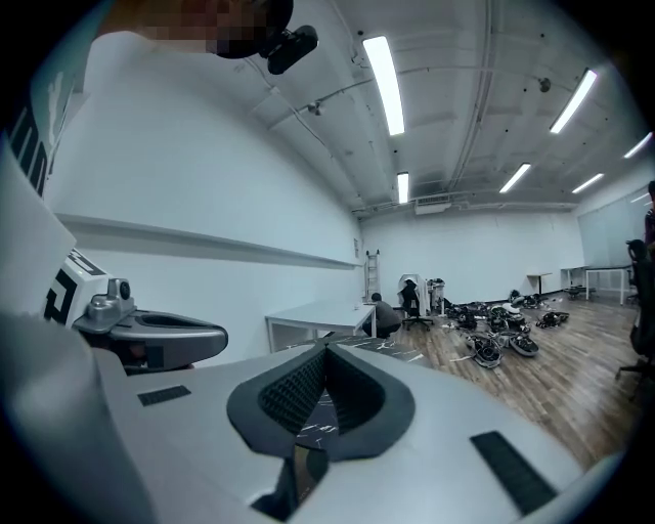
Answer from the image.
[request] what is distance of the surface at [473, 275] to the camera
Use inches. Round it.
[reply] 133 in.
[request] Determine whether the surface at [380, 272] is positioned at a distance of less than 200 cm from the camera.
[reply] No.
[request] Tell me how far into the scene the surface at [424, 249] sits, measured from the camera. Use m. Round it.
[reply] 4.11 m.
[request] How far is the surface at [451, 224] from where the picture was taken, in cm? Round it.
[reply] 377 cm.
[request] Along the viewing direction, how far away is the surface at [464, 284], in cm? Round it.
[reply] 349 cm.
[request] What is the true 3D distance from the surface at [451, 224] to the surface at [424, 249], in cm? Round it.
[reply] 114 cm.
